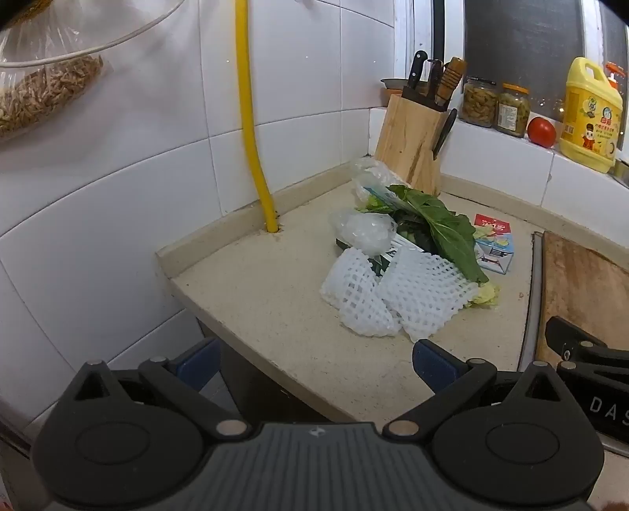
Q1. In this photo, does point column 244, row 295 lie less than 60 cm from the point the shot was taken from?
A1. yes

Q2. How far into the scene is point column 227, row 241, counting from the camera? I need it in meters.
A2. The distance from the camera to point column 227, row 241 is 0.445 m.

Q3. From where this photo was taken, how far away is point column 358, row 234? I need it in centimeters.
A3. Measured from the camera, point column 358, row 234 is 33.0 cm away.

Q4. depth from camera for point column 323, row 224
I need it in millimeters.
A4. Relative to the camera, point column 323, row 224 sits at a depth of 493 mm.

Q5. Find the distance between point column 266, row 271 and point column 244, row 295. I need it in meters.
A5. A string stretched from point column 266, row 271 to point column 244, row 295 would measure 0.052 m.

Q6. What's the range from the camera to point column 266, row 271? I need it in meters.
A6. Measured from the camera, point column 266, row 271 is 0.391 m away.

